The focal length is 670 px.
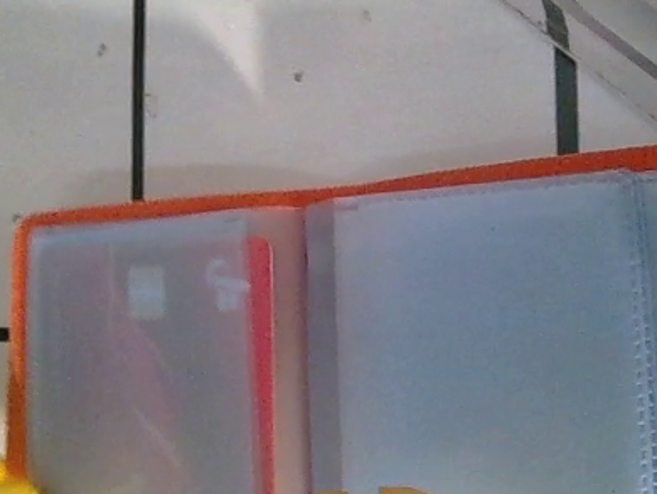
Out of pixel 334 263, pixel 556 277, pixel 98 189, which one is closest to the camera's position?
pixel 556 277

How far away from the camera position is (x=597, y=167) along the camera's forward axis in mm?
113

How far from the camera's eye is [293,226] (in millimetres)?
133

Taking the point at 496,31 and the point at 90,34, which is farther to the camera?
the point at 90,34

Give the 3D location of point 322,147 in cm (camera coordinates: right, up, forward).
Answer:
(-0.1, 2.1, 14.3)

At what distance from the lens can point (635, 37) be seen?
0.371 feet

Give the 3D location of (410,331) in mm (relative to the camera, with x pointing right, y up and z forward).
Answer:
(15, -15, 118)

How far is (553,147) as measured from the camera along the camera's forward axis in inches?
4.82

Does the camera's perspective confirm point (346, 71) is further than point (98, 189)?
No

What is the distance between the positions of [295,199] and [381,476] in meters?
0.059

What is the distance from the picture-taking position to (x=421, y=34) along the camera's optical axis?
0.135 meters

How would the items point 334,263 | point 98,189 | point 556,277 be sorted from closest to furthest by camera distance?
1. point 556,277
2. point 334,263
3. point 98,189

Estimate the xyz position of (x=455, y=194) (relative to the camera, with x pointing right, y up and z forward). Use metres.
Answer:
(0.023, 0.009, 0.118)

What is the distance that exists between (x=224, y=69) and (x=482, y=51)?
5.9cm

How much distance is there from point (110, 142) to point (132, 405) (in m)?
0.069

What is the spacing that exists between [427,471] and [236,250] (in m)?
0.054

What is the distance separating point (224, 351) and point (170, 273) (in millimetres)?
20

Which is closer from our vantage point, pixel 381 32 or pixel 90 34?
pixel 381 32

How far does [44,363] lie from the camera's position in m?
0.143

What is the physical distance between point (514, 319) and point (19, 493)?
0.104 metres

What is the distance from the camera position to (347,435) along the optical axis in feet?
0.400

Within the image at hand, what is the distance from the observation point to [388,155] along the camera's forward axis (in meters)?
0.136

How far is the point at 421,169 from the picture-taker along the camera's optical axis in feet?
0.437
